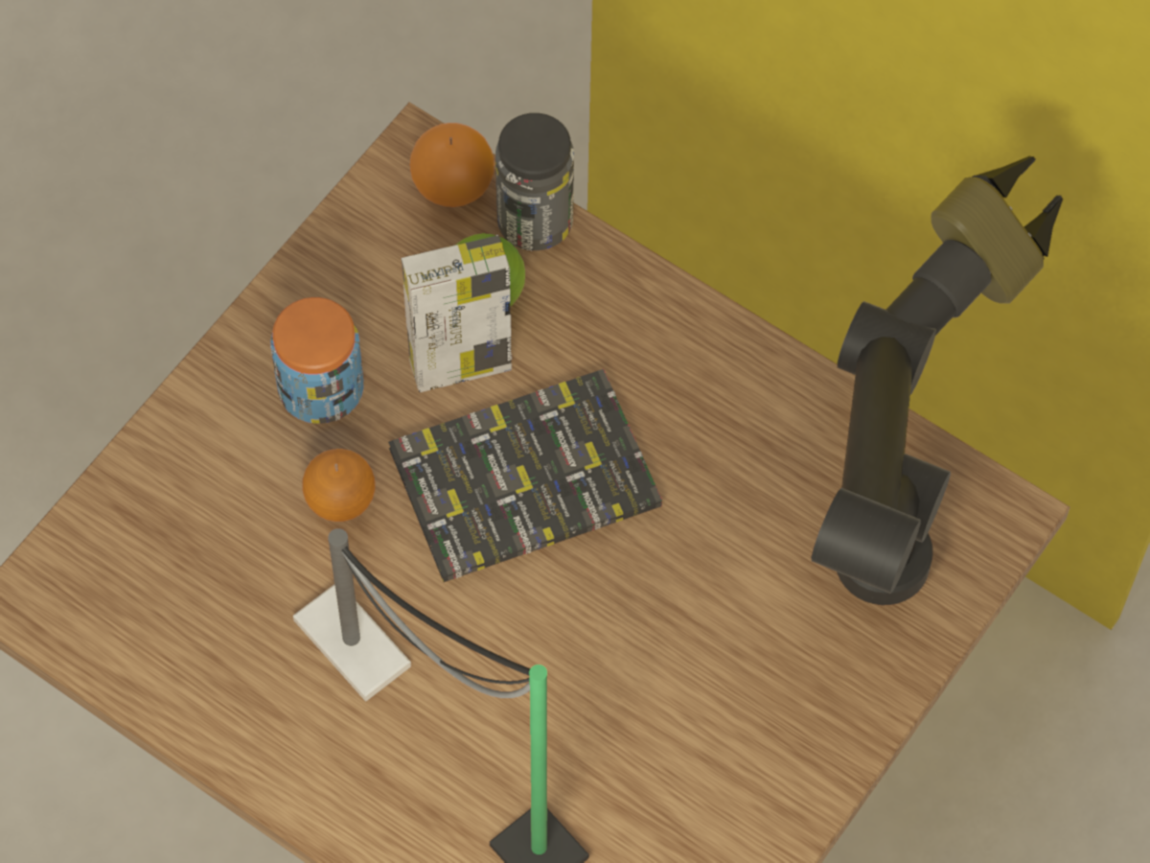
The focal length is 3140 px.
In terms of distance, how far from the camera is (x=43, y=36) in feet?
13.886

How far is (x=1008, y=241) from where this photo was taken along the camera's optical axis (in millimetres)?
2936

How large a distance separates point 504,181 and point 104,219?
1272 millimetres

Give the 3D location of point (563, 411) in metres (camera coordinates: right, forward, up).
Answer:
(-0.010, 2.953, 0.018)

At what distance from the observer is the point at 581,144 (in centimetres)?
416.2

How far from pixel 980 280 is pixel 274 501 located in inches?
27.15

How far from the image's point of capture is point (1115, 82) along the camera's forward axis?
9.762 feet

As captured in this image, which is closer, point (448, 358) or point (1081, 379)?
point (448, 358)

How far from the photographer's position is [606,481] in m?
2.919

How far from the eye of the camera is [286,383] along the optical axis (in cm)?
290.4

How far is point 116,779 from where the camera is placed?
3744 millimetres

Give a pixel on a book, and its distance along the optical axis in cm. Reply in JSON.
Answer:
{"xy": [524, 475], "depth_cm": 292.2}

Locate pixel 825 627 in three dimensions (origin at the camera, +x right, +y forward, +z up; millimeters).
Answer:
(229, 2868, -179)

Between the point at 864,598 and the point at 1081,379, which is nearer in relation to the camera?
the point at 864,598

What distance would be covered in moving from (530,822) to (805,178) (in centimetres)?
98.4

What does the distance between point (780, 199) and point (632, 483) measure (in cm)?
71.3

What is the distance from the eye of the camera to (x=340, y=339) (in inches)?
113.24
